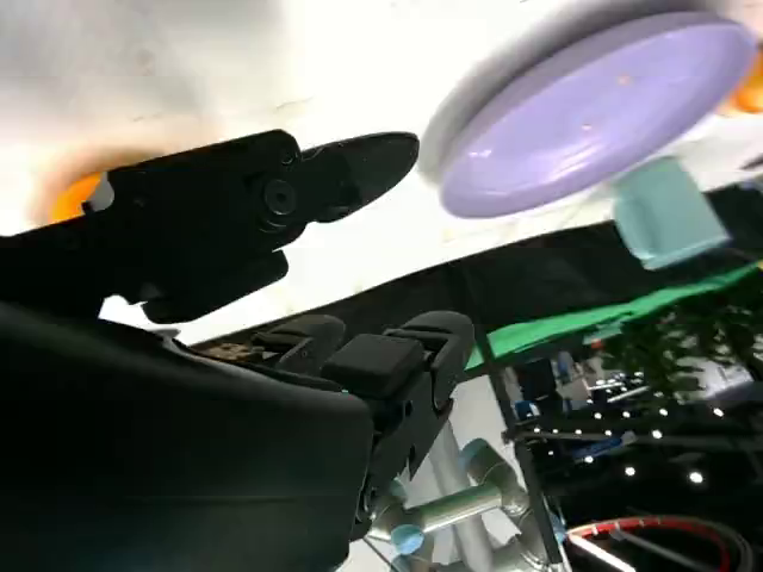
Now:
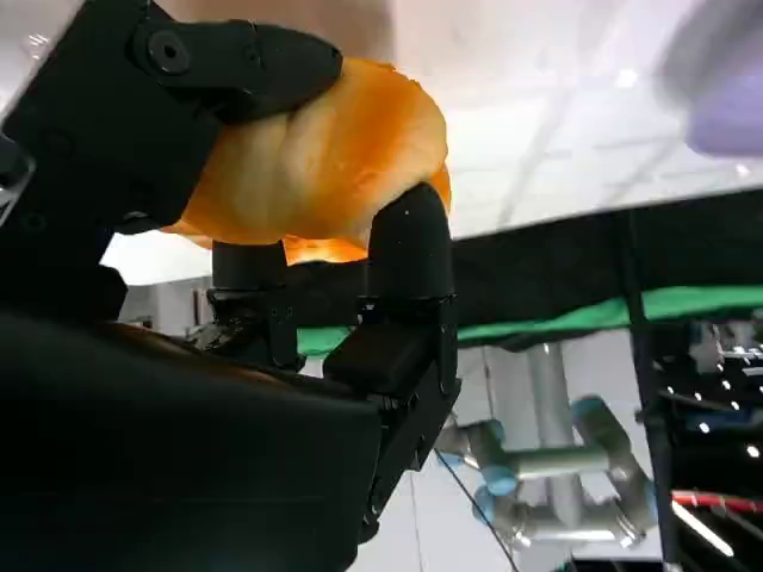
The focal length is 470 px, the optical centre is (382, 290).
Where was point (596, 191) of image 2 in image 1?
[418, 251]
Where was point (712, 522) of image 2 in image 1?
[610, 546]
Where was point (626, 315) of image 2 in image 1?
[479, 356]
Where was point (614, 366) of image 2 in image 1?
[492, 410]
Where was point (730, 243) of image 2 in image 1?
[542, 285]
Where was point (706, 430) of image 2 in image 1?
[590, 460]
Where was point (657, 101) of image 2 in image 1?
[427, 187]
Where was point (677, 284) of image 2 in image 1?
[512, 322]
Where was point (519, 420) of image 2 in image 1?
[419, 480]
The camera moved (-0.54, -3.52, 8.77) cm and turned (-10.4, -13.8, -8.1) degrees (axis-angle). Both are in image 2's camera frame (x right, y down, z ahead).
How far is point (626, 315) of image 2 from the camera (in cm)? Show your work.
Match in image 1: (479, 356)
Lens distortion: small
Corrected for the turn = (479, 356) rotated by (10.4, 13.8, 8.1) degrees = (598, 294)
Disparity in x = 598 - 626 = -28 px
Pixels from centre = 598 - 382 = 216 px
Depth = (focal length * move right - pixels from centre * move ahead) / disparity = (470 * (-0.54) - 216 * 8.77) / (-28) = (-253.8 - 1894.32) / (-28) = -2148.12 / (-28) = 76.7 cm
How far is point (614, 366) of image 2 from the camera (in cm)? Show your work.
Match in image 1: (492, 410)
Lens distortion: small
Corrected for the turn = (492, 410) rotated by (10.4, 13.8, 8.1) degrees = (601, 352)
Disparity in y = 352 - 366 = -14 px
Pixels from centre = 352 - 290 = 62 px
Depth = (focal length * move down - pixels from centre * move ahead) / disparity = (470 * (-3.52) - 62 * 8.77) / (-14) = (-1654.4 - 543.74) / (-14) = -2198.14 / (-14) = 157.0 cm
